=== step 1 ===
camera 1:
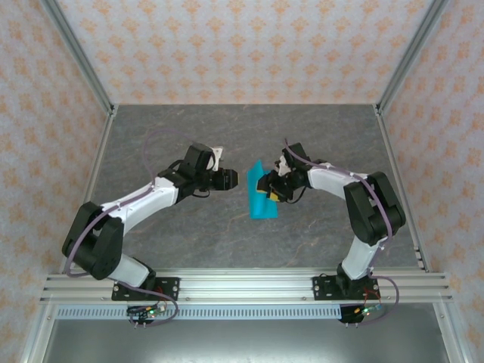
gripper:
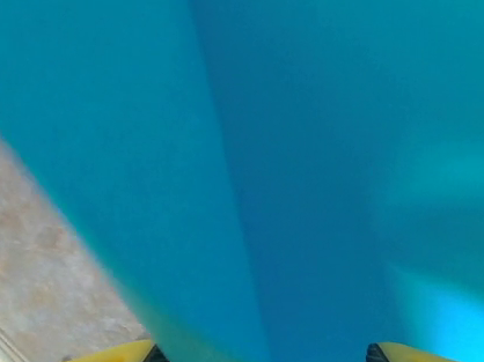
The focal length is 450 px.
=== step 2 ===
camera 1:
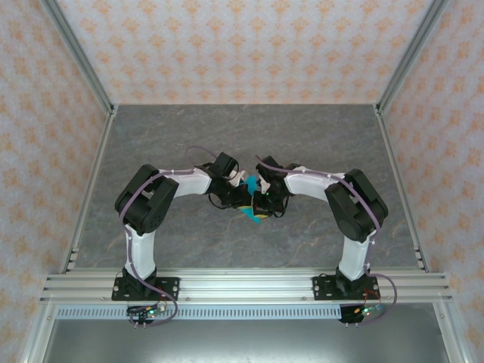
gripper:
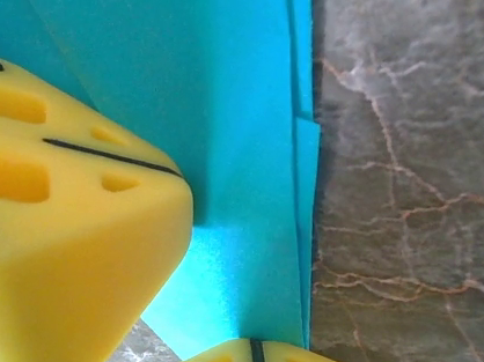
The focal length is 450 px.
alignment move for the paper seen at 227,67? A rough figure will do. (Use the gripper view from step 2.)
Approximately 5 mm left and 61 mm up.
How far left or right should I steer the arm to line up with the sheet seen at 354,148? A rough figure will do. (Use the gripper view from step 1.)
About 20 mm right.
